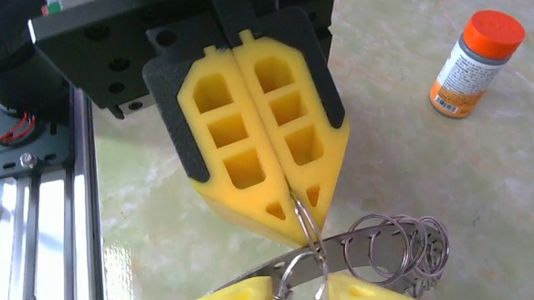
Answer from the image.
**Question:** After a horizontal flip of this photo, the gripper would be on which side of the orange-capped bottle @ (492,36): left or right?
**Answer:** right

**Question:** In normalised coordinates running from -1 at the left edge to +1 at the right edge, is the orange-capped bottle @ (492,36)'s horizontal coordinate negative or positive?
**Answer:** positive

